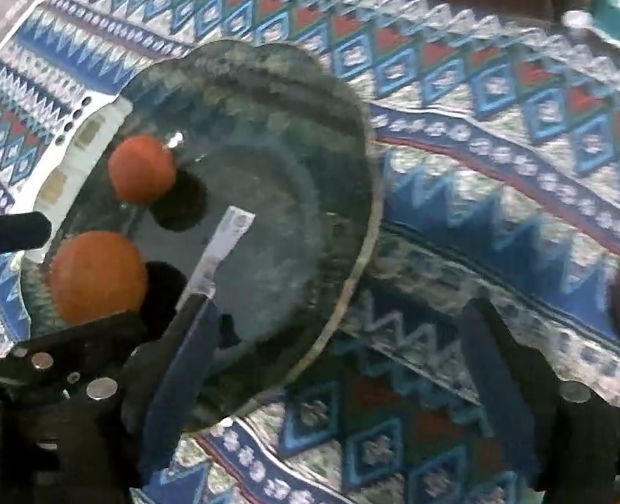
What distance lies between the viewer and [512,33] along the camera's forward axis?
8.98 inches

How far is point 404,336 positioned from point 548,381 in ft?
0.402

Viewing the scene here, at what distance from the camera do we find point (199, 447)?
22.2 cm

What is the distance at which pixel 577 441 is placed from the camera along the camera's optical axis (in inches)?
2.42

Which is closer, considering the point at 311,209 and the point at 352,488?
the point at 352,488

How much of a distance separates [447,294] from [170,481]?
0.603 feet

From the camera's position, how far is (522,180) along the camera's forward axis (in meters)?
0.210

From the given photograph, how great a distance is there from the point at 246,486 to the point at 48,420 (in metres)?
0.146

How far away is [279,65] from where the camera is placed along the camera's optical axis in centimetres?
24.6

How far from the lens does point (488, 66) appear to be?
0.227 meters

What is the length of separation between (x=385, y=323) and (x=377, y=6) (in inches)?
8.76

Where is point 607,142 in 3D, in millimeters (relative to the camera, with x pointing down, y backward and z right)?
(-60, -207, 176)

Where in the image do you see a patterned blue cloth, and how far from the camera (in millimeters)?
(496,176), 213 millimeters

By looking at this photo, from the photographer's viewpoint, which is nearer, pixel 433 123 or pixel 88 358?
pixel 88 358

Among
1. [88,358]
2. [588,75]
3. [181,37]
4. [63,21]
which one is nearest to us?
[88,358]

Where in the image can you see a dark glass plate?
[300, 134]

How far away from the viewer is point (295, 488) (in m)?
0.186

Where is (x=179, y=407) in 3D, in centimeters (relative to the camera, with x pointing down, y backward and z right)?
(3.5, -8.8, -2.9)

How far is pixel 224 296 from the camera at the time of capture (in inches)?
9.84
